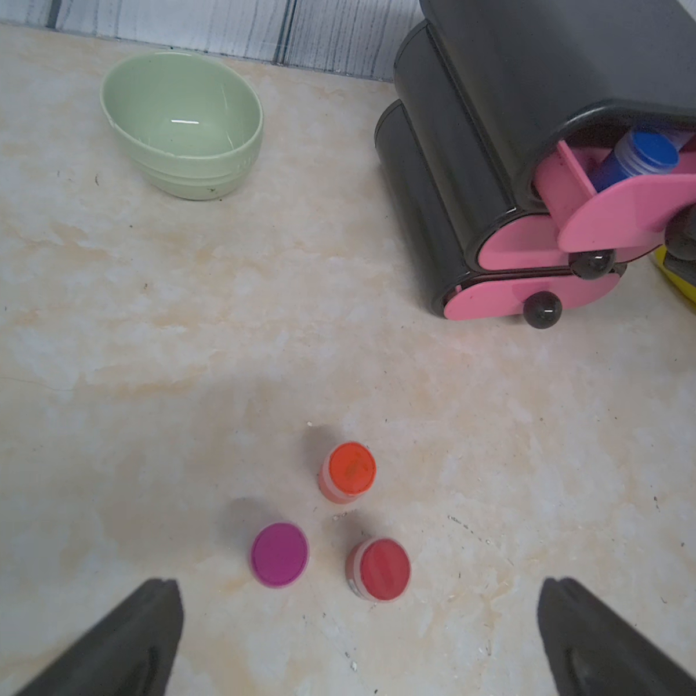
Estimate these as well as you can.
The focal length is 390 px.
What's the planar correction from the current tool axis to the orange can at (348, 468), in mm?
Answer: right: 1, down: 72
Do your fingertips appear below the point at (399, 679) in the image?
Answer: no
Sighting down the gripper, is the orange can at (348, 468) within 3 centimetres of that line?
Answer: no
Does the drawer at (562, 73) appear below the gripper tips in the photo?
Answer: no
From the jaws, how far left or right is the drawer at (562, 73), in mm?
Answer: right: 118
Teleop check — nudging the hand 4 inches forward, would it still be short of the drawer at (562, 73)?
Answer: yes
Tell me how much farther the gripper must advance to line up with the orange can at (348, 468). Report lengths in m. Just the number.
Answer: 0.124
